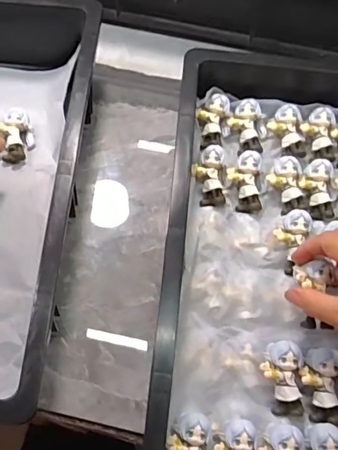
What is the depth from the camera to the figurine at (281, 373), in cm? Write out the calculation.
Opposite edges: (281, 340), (280, 416)
Real size parallel to the image plane ≈ 6.6 cm
Size in pixels = √((281 − 280)² + (416 − 340)²) = 76 px
Focal length ≈ 450 px
Distance from the camera = focal length × real size ÷ size in pixels = 450 × 6.6 ÷ 76 = 39.1 cm
